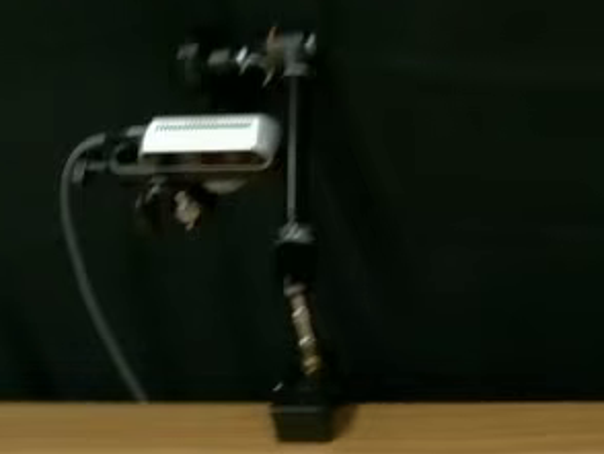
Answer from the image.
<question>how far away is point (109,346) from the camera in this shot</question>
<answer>Approx. 846 millimetres.</answer>
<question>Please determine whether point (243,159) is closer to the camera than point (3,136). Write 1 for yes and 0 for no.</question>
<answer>1</answer>
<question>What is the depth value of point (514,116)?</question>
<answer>Approx. 644 millimetres.</answer>
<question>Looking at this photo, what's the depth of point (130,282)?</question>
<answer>Approx. 809 millimetres.</answer>
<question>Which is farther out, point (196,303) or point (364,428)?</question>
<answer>Point (196,303).</answer>
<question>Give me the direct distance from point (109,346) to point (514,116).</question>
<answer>Approx. 472 millimetres.</answer>
